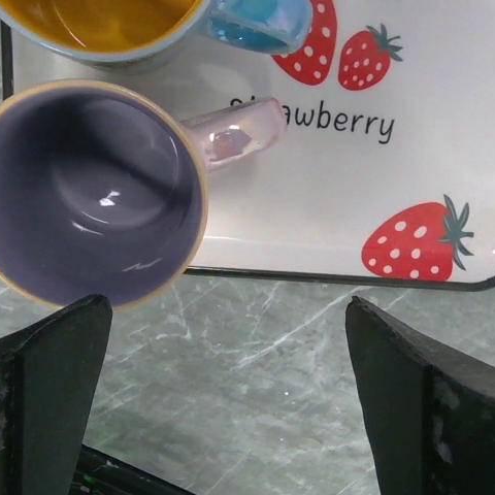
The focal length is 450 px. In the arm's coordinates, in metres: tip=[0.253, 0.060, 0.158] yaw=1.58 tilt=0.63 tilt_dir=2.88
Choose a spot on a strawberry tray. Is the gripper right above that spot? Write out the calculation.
Strawberry tray: at (479, 155)
Spot straight below the gripper: (193, 214)
Gap right in the image: about 0.194 m
Gap up in the image: about 0.036 m
Image right, in the arm's axes = (cos(yaw), sin(yaw)) = (cos(1.58), sin(1.58)) = (-0.009, 1.000)
Image up, in the arm's axes = (-sin(yaw), cos(yaw)) = (-1.000, -0.009)
Move = gap right * image right + gap up * image up = 0.194 * (-0.009, 1.000) + 0.036 * (-1.000, -0.009) = (-0.038, 0.194) m
New position = tip + move = (0.253, 0.060) + (-0.038, 0.194) = (0.215, 0.254) m
Distance to move = sqrt((-0.038)^2 + 0.194^2) = 0.198 m
Lined up (within 0.02 m)? 0.198 >= 0.02, so no
